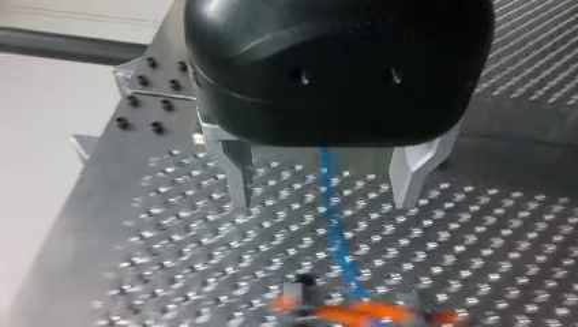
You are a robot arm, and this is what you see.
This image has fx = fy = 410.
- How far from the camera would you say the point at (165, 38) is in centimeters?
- It's 44.2 cm away.
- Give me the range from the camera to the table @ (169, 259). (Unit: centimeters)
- It's roughly 27.4 cm from the lens.
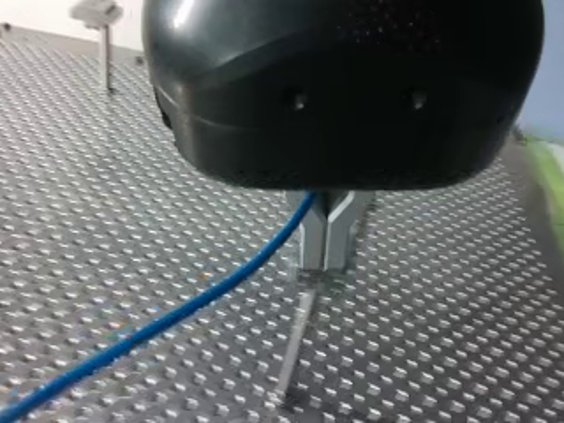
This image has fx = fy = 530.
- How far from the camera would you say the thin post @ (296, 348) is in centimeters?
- It's 32.2 cm away.
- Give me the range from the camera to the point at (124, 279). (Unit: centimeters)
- It's roughly 42.5 cm from the lens.
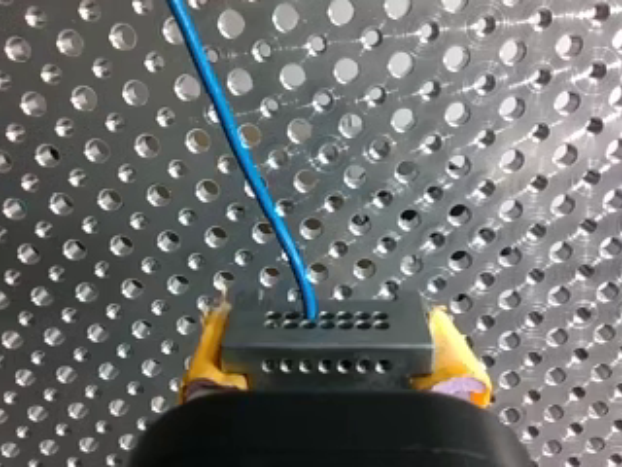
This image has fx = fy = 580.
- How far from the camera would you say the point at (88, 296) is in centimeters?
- It's 25.8 cm away.
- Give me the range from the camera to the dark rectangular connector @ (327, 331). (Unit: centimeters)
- It's roughly 11.6 cm from the lens.
